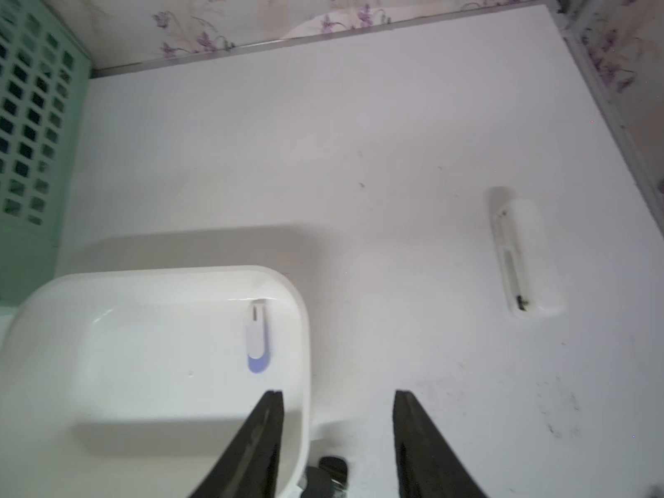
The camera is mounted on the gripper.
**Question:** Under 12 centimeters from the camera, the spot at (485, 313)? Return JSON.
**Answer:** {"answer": false}

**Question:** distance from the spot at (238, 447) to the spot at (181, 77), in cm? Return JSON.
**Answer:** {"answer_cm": 43.6}

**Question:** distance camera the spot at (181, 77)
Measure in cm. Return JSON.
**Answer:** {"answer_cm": 37.1}

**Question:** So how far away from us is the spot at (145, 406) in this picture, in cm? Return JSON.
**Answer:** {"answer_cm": 25.8}

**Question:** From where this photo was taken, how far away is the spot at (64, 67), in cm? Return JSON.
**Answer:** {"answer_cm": 33.2}

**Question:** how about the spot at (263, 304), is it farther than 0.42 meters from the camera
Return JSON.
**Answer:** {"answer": false}

